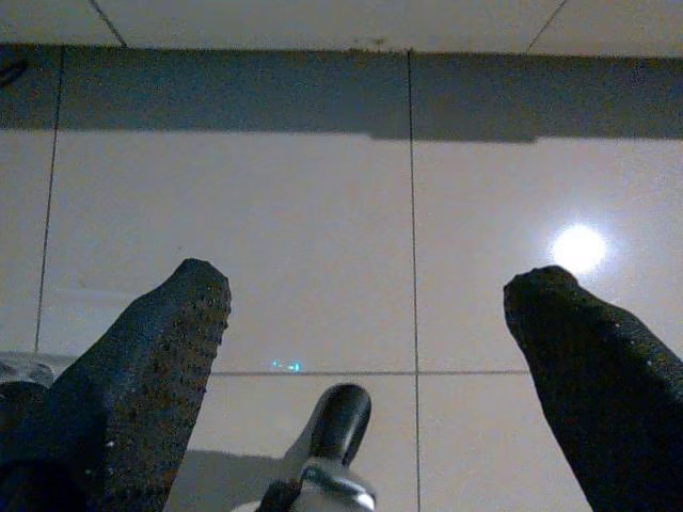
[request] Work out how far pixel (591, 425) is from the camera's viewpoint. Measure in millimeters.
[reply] Around 74 millimeters.
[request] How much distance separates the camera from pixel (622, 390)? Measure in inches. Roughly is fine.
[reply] About 3 inches from the camera.
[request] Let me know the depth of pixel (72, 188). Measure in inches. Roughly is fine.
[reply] 25 inches, roughly.
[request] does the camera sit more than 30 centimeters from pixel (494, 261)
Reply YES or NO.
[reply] YES.
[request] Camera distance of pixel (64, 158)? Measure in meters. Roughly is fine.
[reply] Estimated at 0.64 meters.
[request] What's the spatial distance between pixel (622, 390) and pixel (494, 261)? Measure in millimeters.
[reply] Best guess: 608 millimeters.
